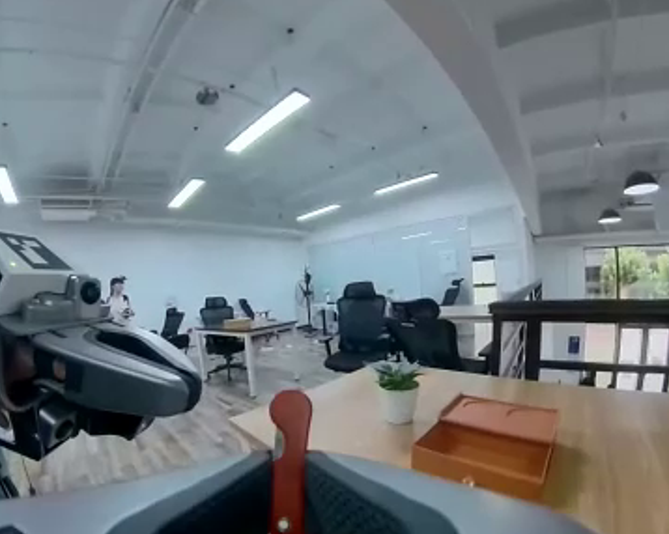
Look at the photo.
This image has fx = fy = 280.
In camera coordinates, the surface at (161,202) has a depth of 4.82 meters.
The distance from the camera to the surface at (428,174) exceeds that to the surface at (116,118) by 2.55 meters.
The camera depth at the surface at (240,299) is 5.97 meters.
Looking at the surface at (240,409) and the surface at (284,353), what sits nearer the lens is the surface at (240,409).
